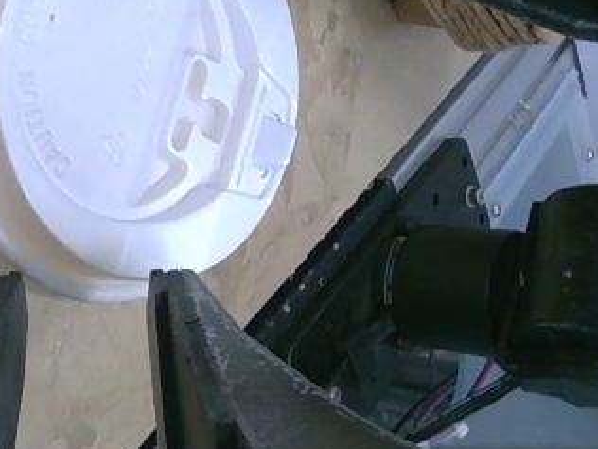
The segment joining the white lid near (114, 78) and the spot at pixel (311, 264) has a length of 27.0 cm.
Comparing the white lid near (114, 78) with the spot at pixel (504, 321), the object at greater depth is the spot at pixel (504, 321).
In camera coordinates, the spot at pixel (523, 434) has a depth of 59.0 cm.
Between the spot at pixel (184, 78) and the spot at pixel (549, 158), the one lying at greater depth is the spot at pixel (549, 158).
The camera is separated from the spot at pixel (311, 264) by 41.1 cm.
